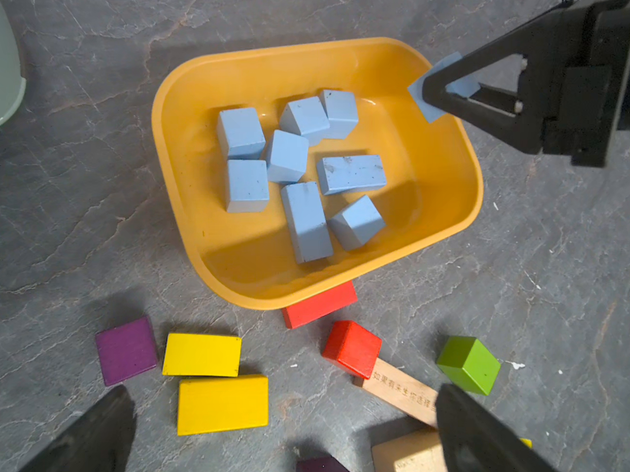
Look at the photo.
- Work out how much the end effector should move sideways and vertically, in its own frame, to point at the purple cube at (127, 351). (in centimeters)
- The gripper should go 9.3 centimeters left and 7.1 centimeters down.
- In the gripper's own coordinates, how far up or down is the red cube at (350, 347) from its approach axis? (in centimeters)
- The up/down move of the end effector in its own frame that lines it up with the red cube at (350, 347) is 10.2 centimeters down.
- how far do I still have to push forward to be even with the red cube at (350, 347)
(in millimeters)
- That'd be 105 millimeters.
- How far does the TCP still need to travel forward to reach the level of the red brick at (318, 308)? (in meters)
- Something like 0.130 meters.
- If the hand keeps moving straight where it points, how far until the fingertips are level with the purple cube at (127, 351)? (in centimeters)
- Approximately 7.4 centimeters.
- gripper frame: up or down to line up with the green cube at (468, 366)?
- To aim directly at the green cube at (468, 366), the end effector must shift, in its own frame, down.
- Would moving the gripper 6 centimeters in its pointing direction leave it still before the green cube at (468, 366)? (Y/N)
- Y
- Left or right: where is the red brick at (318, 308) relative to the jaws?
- My answer: right.
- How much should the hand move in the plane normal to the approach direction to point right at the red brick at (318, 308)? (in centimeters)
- In the end effector's frame, pointing the fingers straight at the red brick at (318, 308) calls for a shift of 2.6 centimeters right and 9.1 centimeters down.
